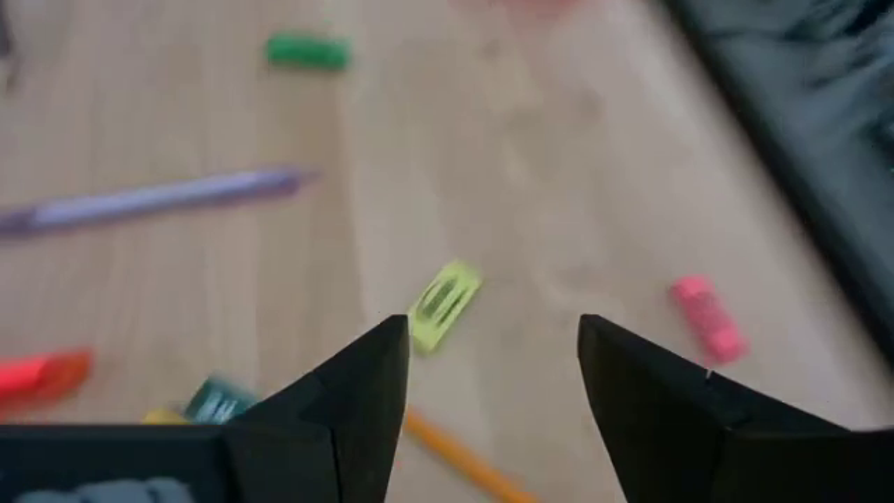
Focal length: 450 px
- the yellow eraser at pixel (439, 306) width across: 19 millimeters
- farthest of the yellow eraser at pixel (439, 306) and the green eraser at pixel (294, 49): the green eraser
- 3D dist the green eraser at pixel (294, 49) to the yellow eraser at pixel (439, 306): 181 millimeters
